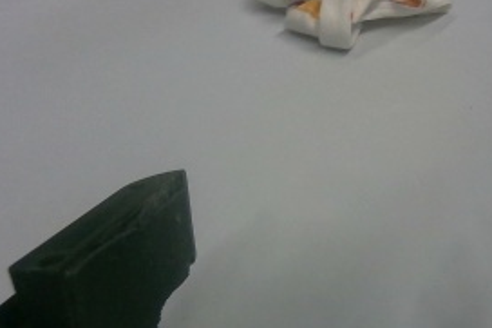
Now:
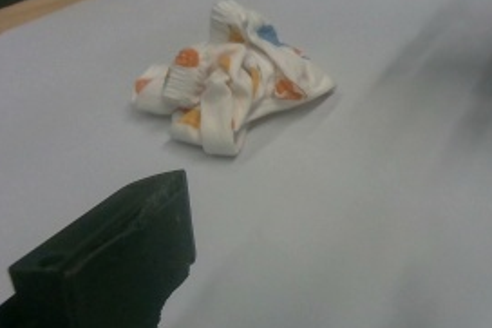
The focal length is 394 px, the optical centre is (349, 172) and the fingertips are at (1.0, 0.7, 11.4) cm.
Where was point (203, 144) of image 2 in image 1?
[319, 33]
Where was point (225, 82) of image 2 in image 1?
out of view
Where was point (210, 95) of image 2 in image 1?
out of view
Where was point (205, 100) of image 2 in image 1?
out of view
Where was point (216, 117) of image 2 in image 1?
[336, 6]
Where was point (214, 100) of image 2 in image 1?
out of view
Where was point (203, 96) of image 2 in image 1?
out of view
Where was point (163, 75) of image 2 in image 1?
out of view
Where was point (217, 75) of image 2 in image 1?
out of view
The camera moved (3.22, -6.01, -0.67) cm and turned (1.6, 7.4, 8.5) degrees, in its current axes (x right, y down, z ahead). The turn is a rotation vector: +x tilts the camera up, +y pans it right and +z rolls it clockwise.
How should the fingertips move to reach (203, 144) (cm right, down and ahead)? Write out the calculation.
In image 1: (319, 33)
Lens distortion: small
Without the rotation = (319, 33) rotated by (-1.6, -7.4, -8.5) degrees = (248, 52)
Disparity in y = 52 - 144 = -92 px
Pixels from centre = 52 - 172 = -120 px
Depth = (focal length · move down - pixels from centre · move ahead) / disparity = (394 · (-6.01) - (-120) · (-0.67)) / (-92) = (-2367.94 - 80.4) / (-92) = -2448.34 / (-92) = 26.6 cm
Right of the camera = (x - centre x) · depth / focal length = (203 - 349) · 26.6 / 394 = -9.9 cm
Down from the camera = (y - centre y) · depth / focal length = (144 - 172) · 26.6 / 394 = -1.9 cm
Offset = (right, down, depth) - fingertips = (-9.9, -1.9, 26.6) - (1.0, 0.7, 11.4) = (-10.9, -2.6, 15.2) cm
Between the fingers? no
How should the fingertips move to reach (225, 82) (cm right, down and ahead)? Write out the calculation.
In image 1: out of view, so can't triangulate
Depth ≈ 26.3 cm
Right of the camera = (x - centre x) · depth / focal length = (225 - 349) · 26.3 / 394 = -8.3 cm
Down from the camera = (y - centre y) · depth / focal length = (82 - 172) · 26.3 / 394 = -6.0 cm
Offset = (right, down, depth) - fingertips = (-8.3, -6.0, 26.3) - (1.0, 0.7, 11.4) = (-9.3, -6.7, 14.9) cm
Between the fingers? no
